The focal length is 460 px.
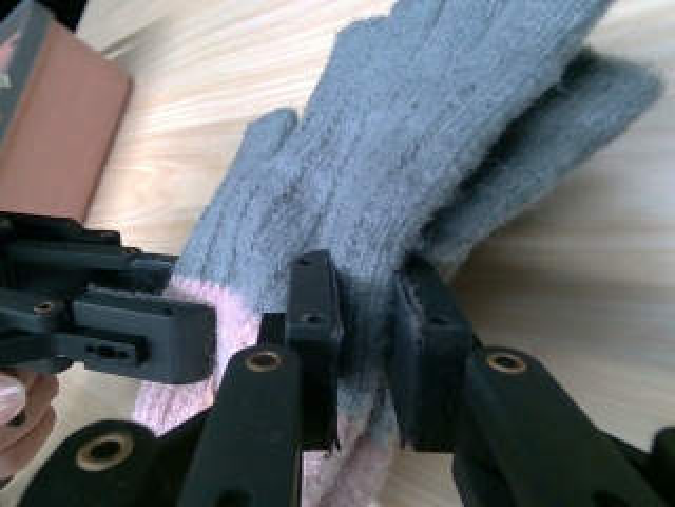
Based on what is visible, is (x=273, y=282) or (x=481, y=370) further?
(x=273, y=282)

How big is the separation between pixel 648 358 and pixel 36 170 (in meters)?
0.383

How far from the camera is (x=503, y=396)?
6.1 centimetres

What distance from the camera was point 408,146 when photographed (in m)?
0.095

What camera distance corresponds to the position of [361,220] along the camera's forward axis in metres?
0.096

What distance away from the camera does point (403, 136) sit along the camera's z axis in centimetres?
9.6

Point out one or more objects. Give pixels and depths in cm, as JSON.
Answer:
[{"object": "glove", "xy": [435, 138], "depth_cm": 9.2}]

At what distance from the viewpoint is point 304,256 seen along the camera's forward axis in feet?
0.330

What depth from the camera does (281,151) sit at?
139 millimetres

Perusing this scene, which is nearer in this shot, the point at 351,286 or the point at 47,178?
the point at 351,286

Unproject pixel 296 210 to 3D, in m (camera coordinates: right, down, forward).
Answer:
(-0.011, -0.011, 0.120)

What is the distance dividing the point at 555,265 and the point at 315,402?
3.80 inches

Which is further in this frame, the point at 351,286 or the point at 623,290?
the point at 623,290

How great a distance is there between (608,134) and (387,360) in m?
0.057

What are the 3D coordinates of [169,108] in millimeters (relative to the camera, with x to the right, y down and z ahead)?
(-125, -108, 335)

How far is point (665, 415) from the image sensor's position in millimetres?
114

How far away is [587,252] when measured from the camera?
0.135m

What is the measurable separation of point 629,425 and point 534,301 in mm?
39
